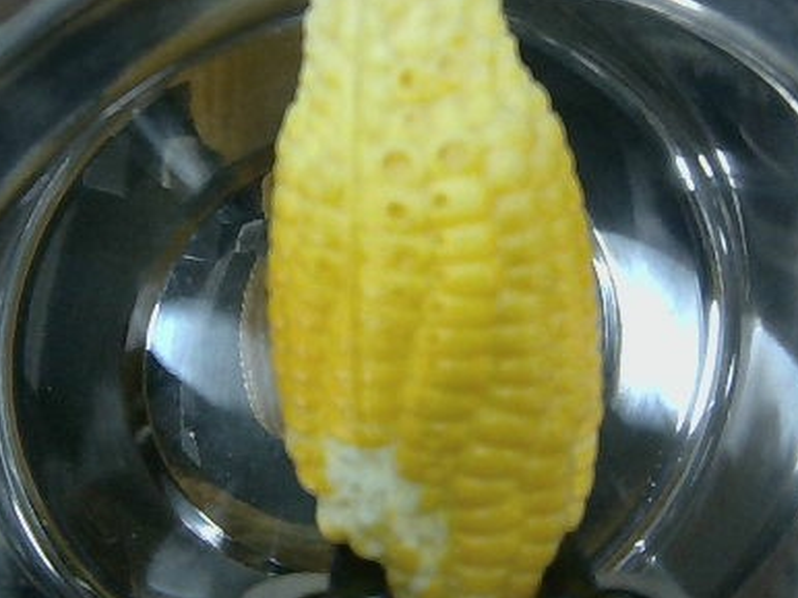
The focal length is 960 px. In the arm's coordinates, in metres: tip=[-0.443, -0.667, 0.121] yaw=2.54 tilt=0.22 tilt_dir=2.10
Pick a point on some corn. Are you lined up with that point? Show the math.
Corn: at (435, 296)
Spot straight below the gripper: (443, 536)
Error right in the image ≈ -0.010 m
Error up in the image ≈ 0.053 m
Image right, in the arm's axes = (cos(yaw), sin(yaw)) = (cos(2.54), sin(2.54)) = (-0.824, 0.566)
Image up, in the arm's axes = (-sin(yaw), cos(yaw)) = (-0.566, -0.824)
Move = error right × image right + error up × image up = -0.010 × (-0.824, 0.566) + 0.053 × (-0.566, -0.824) = (-0.022, -0.049) m
New position = tip + move = (-0.443, -0.667) + (-0.022, -0.049) = (-0.465, -0.716) m
Length of the move = √((-0.022)² + (-0.049)²) = 0.054 m
Lined up (within 0.02 m)? 0.054 ≥ 0.02, so no
